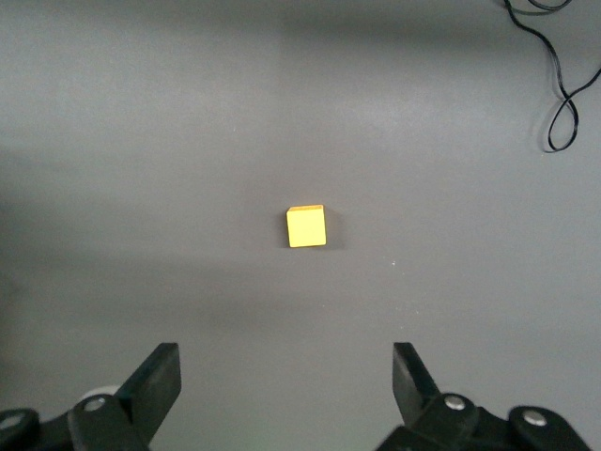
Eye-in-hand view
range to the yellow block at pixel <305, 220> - 500 mm.
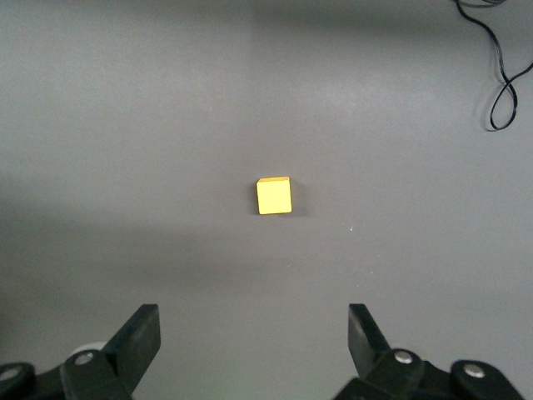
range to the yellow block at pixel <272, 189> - 497 mm.
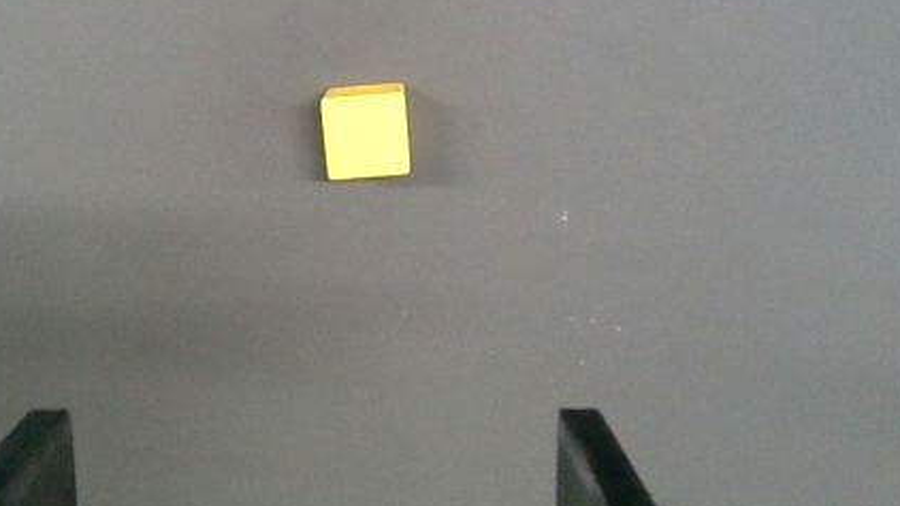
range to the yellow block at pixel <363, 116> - 495 mm.
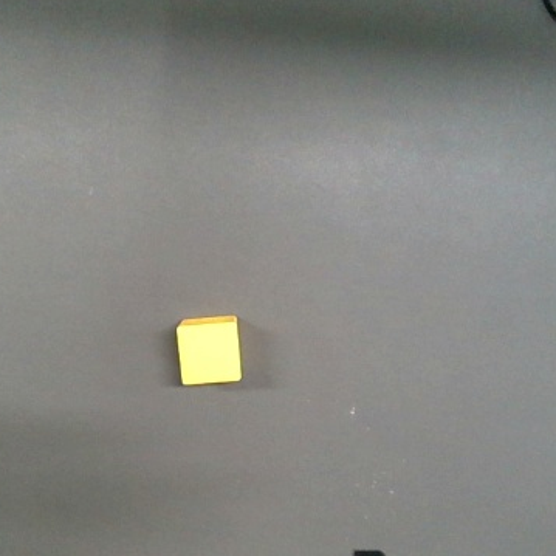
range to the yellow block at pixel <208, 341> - 503 mm.
